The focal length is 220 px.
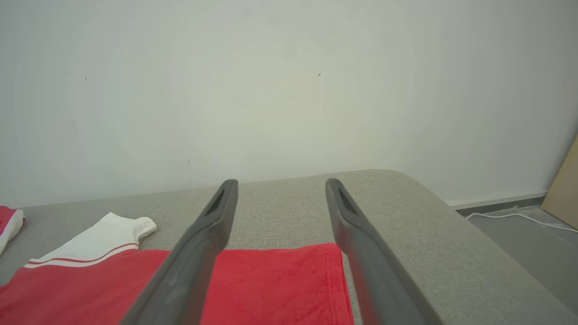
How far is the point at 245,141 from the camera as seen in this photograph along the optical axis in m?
0.595

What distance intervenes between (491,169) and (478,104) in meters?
0.250

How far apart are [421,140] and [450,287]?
500 mm

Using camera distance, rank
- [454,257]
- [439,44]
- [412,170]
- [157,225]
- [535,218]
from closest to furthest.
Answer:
[454,257]
[157,225]
[439,44]
[412,170]
[535,218]

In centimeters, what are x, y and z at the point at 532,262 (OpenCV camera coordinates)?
(71.5, 29.8, 60.6)

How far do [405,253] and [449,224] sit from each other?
0.114m

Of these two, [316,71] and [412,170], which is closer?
[316,71]

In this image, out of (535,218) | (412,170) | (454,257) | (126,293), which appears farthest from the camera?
(535,218)

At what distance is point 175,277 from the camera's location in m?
0.061

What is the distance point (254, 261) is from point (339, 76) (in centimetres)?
46.7

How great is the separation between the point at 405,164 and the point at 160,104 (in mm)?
701

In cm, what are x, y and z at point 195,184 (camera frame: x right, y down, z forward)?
(-26.8, 6.8, 63.7)

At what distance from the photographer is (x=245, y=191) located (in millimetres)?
437

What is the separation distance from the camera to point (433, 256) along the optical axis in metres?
0.273

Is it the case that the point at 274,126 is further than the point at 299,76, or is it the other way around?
the point at 274,126

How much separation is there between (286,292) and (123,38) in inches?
23.57

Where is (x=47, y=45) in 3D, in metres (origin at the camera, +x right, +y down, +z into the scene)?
(-0.540, -0.261, 0.462)

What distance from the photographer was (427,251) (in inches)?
11.04

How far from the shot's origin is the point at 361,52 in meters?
0.531

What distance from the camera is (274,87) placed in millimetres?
546

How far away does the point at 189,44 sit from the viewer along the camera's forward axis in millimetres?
491

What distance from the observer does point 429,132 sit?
0.633 metres

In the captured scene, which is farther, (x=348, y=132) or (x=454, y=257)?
(x=348, y=132)
